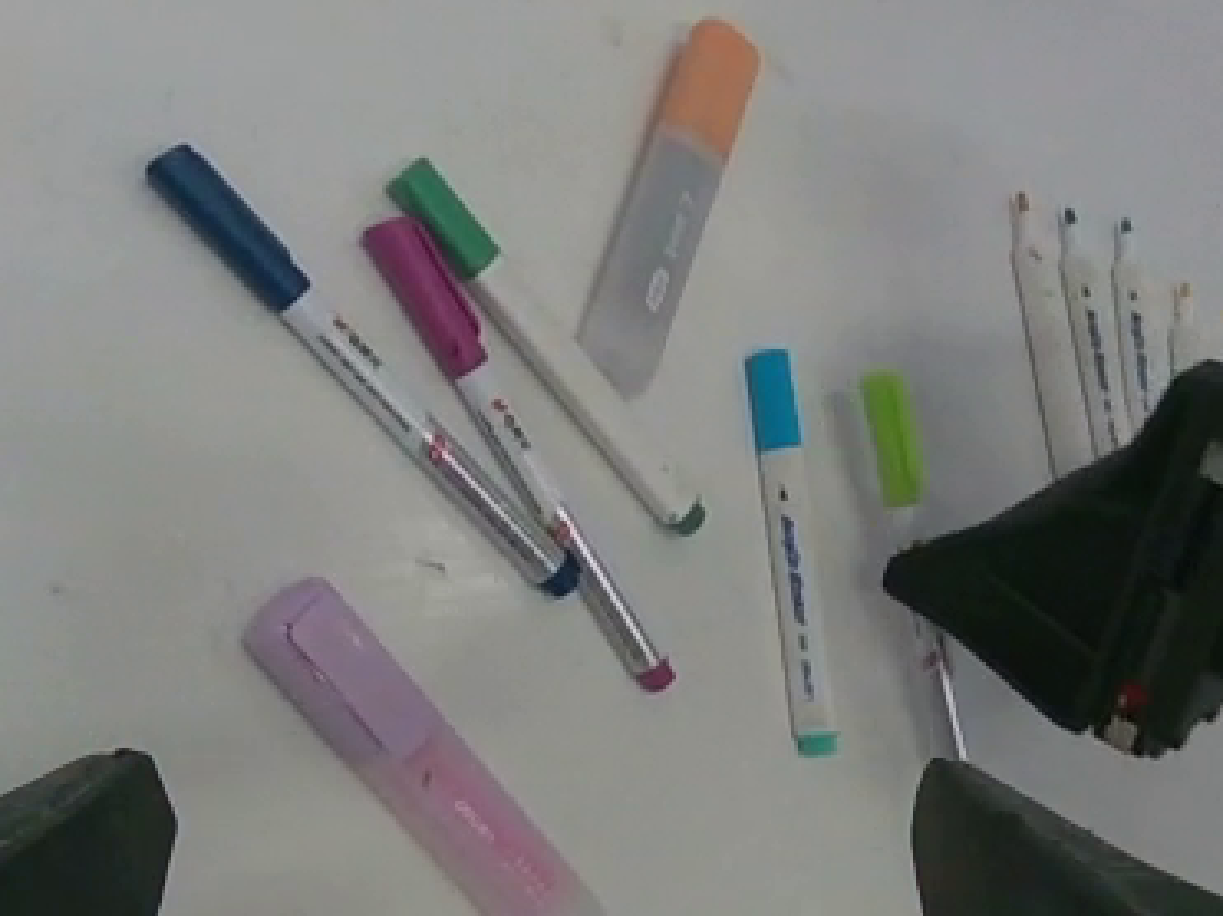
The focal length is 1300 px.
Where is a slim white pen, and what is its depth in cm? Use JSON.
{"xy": [769, 370], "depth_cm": 38.6}
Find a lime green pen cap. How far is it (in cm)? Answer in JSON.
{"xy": [885, 397], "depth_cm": 41.2}
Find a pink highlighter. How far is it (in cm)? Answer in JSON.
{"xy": [308, 640], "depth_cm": 28.2}
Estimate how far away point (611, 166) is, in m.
0.364
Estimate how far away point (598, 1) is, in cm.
36.6
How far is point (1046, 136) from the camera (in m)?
0.494
